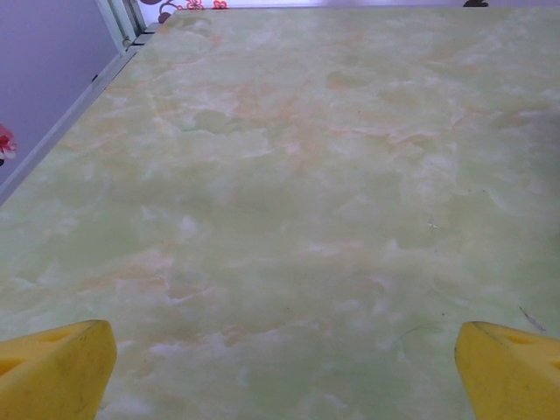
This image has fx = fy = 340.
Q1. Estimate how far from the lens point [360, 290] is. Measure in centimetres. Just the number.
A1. 16.7

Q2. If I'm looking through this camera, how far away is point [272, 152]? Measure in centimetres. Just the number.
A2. 23.6

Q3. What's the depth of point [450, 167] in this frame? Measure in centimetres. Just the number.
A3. 21.5

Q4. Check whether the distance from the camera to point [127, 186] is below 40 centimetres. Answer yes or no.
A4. yes

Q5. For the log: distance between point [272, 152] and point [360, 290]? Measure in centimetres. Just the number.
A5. 11.4

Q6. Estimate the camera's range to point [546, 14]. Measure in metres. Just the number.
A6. 0.332

